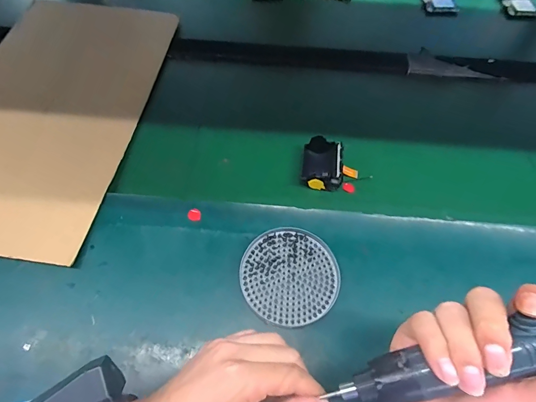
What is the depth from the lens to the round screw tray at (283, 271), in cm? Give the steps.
Edge pixels: (238, 276), (340, 276)
Real size across the view ≈ 12.2 cm
Size in the image = 340 − 238 = 102 px
Focal length ≈ 330 px
Distance from the camera = focal length × real size / size in the image = 330 × 12.2 / 102 = 39.5 cm
